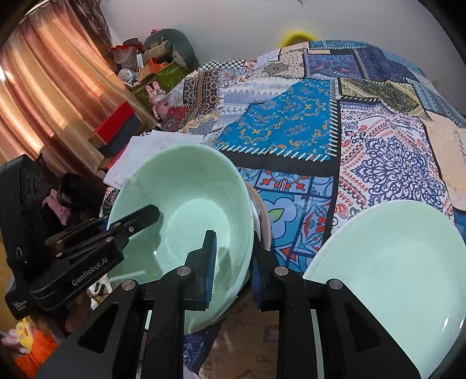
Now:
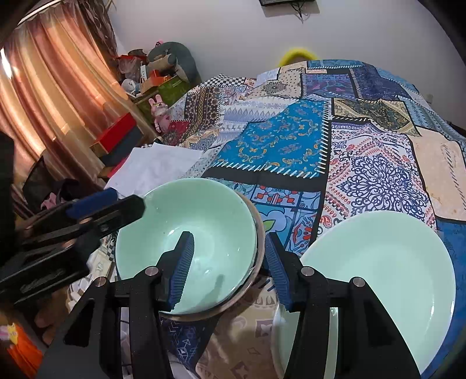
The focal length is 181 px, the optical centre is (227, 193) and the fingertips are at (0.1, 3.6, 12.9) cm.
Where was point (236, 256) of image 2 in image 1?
[241, 250]
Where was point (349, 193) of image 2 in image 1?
[366, 179]
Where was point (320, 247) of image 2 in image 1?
[337, 242]
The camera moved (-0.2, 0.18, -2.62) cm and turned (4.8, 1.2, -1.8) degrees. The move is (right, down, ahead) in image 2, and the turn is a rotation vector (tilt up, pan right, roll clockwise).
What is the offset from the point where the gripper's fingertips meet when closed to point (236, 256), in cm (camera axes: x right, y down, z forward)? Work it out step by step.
Match in image 1: (241, 250)
Lens distortion: too large to triangulate
Depth by eye ~ 16.5 cm
Right of the camera ~ 0.8 cm
Down from the camera ~ 6.0 cm
From the fingertips = (right, down, depth) - fingertips = (0.8, 6.0, 16.5) - (0.1, 3.6, 12.9) = (0.7, 2.4, 3.6) cm
Would closing now pinch that exact spot? no
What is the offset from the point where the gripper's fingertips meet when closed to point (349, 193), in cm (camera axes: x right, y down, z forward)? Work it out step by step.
Match in image 1: (366, 179)
Lens distortion: too large to triangulate
Depth by eye ~ 18.1 cm
Right of the camera ~ 14.7 cm
Down from the camera ~ 0.0 cm
From the fingertips = (right, down, depth) - fingertips = (14.7, 0.0, 18.1) - (0.1, 3.6, 12.9) = (14.6, -3.6, 5.2) cm
Would closing now pinch that exact spot? no
